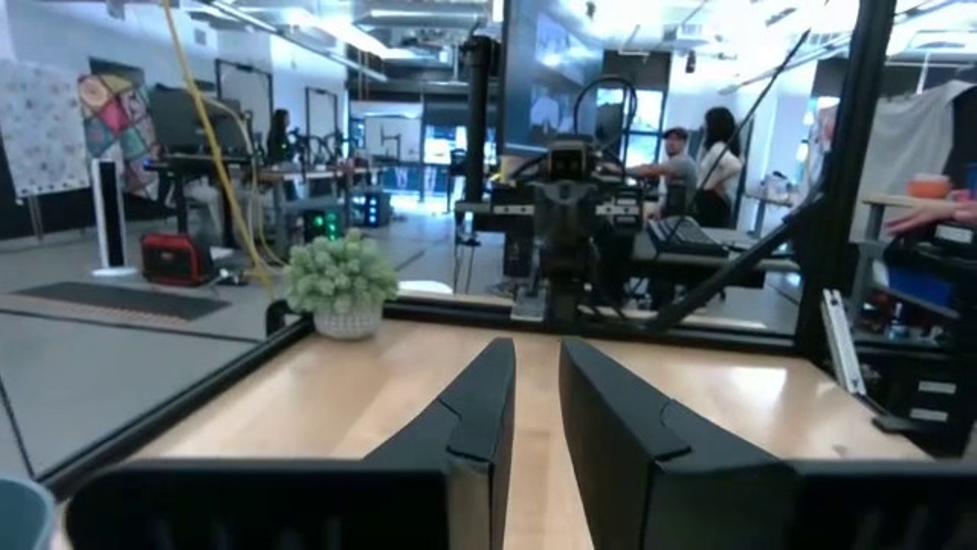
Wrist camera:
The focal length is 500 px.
Operator check: the light blue cup at (x=38, y=512) left or right of TCP?
=> Left for the light blue cup at (x=38, y=512).
What forward advance puts the fingertips level with the light blue cup at (x=38, y=512)?
=> Roughly 5.3 cm ahead of the tips.
For the gripper to line up with the light blue cup at (x=38, y=512), what vertical move in the end effector's frame is needed?
=> 9.7 cm down relative to the gripper axis.
